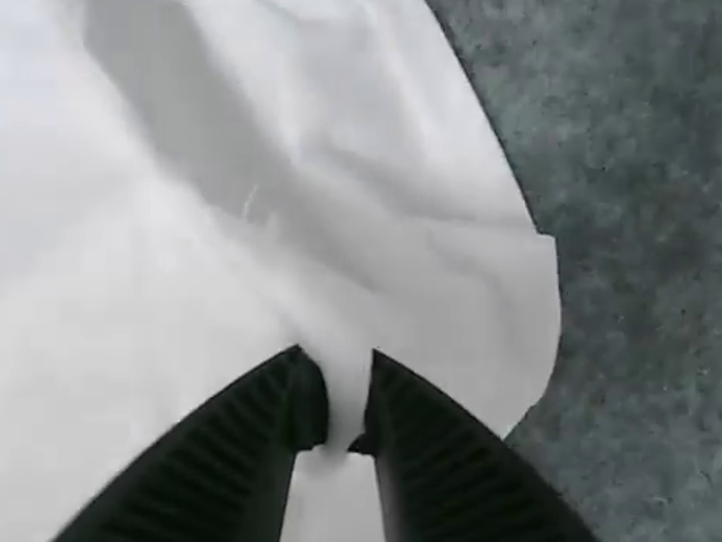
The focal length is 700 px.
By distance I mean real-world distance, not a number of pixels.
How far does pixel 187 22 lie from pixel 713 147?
5.98 inches

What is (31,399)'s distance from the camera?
17.9 cm

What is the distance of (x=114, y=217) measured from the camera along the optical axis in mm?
171

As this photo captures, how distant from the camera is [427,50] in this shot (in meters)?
0.177

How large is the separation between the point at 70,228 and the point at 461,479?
119 millimetres

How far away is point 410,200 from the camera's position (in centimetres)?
18.3

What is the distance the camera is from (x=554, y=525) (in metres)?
0.087

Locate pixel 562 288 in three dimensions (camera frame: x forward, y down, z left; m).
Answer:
(0.208, 0.005, -0.060)

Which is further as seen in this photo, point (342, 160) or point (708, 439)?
point (708, 439)

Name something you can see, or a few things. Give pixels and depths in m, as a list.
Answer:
- white shirt [117, 219]: 0.171 m

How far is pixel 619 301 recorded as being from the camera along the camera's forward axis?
0.699ft

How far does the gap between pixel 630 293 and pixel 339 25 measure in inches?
4.66

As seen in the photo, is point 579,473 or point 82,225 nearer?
point 82,225

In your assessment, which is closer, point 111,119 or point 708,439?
point 111,119

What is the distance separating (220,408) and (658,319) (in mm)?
158

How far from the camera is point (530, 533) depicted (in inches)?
3.39

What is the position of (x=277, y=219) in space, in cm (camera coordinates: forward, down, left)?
(17.2, -1.3, 2.1)

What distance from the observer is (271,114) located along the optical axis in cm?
17.3
